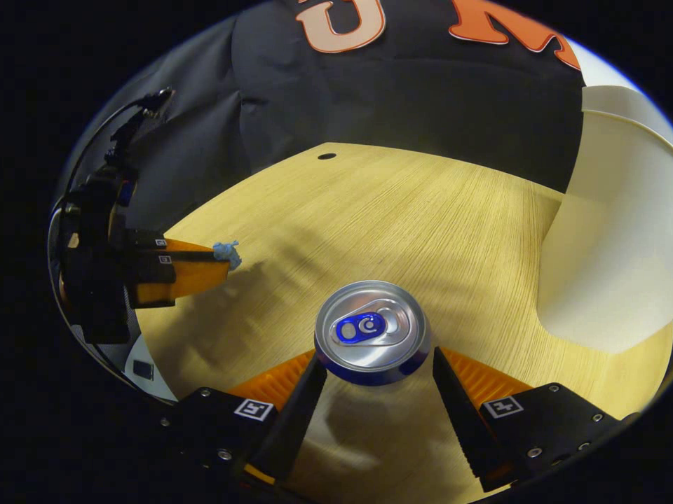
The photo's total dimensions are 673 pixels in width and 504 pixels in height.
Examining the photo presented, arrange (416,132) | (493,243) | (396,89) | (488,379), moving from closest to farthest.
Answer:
(488,379), (493,243), (396,89), (416,132)

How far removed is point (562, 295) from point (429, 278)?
12.8 cm

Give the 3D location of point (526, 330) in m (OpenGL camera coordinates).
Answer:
(0.164, -0.080, -0.134)

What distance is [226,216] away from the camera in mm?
373

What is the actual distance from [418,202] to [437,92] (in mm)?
279

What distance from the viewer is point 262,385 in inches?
3.69

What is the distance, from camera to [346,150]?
49.8cm

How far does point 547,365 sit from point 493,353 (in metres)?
0.06

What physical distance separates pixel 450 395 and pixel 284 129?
644 mm

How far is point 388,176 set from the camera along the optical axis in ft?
1.23

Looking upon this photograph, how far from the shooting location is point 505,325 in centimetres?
14.6

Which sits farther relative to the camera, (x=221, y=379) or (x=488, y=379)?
(x=221, y=379)

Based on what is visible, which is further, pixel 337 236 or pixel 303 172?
pixel 303 172

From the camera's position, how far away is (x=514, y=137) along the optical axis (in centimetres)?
26.5

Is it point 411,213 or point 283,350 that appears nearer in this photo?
point 283,350

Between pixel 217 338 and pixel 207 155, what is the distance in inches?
23.02

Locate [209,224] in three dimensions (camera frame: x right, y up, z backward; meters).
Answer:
(-0.238, 0.058, -0.368)

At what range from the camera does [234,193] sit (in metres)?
0.44

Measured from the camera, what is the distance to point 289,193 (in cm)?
38.5

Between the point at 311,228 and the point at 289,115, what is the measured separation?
0.40 meters

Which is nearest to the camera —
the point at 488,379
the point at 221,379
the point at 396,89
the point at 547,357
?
the point at 488,379

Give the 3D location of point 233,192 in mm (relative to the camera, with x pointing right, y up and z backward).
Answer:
(-235, 147, -449)

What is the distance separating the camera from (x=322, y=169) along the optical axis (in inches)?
17.34
